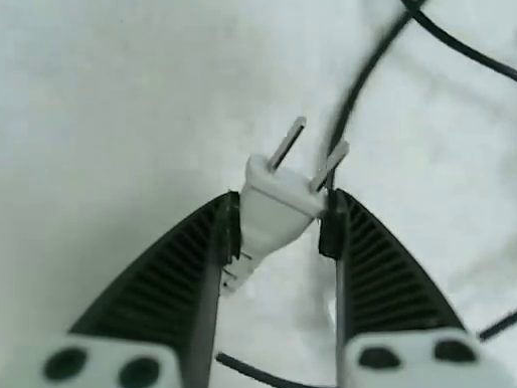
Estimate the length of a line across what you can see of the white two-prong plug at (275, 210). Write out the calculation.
Physical size ~ 2.1 cm
Edge pixels: (241, 197), (310, 224)
Apparent size = sqrt((310 - 241)**2 + (224 - 197)**2) = 74 px
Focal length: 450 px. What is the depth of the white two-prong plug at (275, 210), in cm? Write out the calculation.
Distance from the camera = focal length * physical size / apparent size = 450 * 2.1 / 74 = 12.8 cm
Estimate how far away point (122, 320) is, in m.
0.084
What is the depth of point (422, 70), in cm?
17.1
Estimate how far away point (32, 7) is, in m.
0.179
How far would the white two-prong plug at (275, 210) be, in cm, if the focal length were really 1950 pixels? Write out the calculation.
Distance from the camera = focal length * physical size / apparent size = 1950 * 2.1 / 74 = 55.3 cm
